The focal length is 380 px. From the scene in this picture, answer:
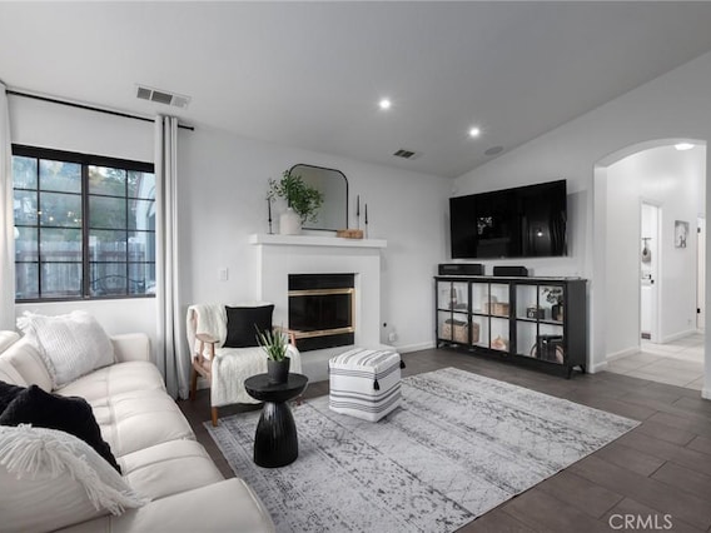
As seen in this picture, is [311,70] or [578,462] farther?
[311,70]

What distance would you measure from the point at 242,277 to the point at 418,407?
2.20m

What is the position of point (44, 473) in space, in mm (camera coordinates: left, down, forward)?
(734, 489, 894)

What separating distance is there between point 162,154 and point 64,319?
1.61m

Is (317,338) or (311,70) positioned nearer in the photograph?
(311,70)

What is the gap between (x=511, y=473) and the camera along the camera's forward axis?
219 cm

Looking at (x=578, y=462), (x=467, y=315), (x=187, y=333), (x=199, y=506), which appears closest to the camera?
(x=199, y=506)

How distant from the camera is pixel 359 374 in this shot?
9.60 ft

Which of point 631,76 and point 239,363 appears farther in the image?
point 631,76

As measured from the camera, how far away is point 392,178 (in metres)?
5.19

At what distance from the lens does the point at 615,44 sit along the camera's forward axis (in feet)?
10.3

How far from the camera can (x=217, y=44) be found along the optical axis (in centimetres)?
269

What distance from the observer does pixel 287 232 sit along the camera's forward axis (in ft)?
13.4

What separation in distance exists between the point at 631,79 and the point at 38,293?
5.75m

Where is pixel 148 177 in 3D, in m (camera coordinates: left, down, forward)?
(2.00, -0.86, 3.65)

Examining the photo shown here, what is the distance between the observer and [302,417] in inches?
119

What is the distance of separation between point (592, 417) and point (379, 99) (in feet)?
10.8

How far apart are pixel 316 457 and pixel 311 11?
9.51 feet

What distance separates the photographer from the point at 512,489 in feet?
6.67

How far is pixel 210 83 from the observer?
3.10 m

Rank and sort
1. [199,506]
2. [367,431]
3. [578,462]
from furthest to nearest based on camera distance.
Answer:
[367,431], [578,462], [199,506]

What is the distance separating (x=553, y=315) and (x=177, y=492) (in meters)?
4.05

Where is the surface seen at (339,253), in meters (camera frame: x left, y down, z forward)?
(0.19, -0.16, 4.49)
